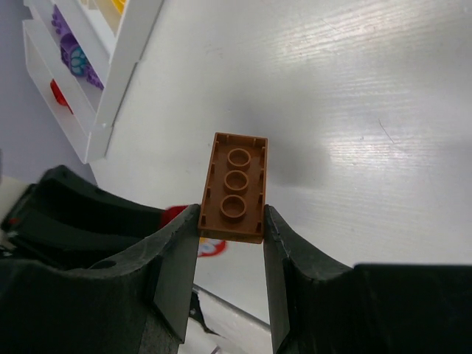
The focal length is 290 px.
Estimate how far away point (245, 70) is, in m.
0.29
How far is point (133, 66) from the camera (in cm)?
40.8
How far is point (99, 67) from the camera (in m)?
0.44
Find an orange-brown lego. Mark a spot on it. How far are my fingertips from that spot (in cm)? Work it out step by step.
Where the fingertips would meet: at (231, 211), depth ≈ 14.9 cm
Orange-brown lego: at (231, 214), depth ≈ 14.6 cm
Ahead = object depth − fingertip depth = 14.6 − 14.9 = -0.3 cm
Right of the fingertips ≈ 0.0 cm
Down from the fingertips ≈ 0.1 cm
Total distance = √(ahead² + right² + down²) = √((-0.3)² + 0.0² + 0.1²) = 0.3 cm
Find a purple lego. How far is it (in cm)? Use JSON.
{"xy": [57, 21], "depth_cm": 48.3}
